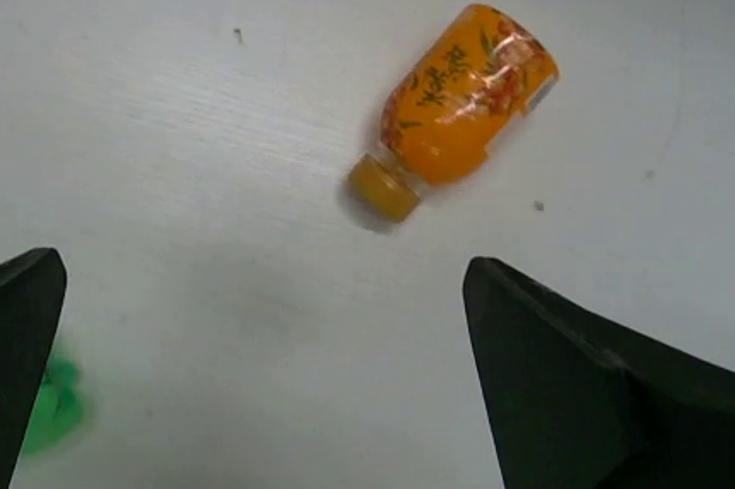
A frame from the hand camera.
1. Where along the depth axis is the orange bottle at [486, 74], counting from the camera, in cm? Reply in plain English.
From the lens, the orange bottle at [486, 74] is about 33.9 cm away.
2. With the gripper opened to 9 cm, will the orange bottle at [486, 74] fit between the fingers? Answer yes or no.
yes
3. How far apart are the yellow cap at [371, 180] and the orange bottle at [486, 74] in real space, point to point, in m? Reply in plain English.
In the real scene, the yellow cap at [371, 180] and the orange bottle at [486, 74] are separated by 0.081 m, point to point.
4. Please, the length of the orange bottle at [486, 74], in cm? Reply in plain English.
The true length of the orange bottle at [486, 74], not its pixel size, is 12.0 cm.
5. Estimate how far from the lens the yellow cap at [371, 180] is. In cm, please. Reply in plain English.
In camera coordinates, the yellow cap at [371, 180] has a depth of 36.7 cm.
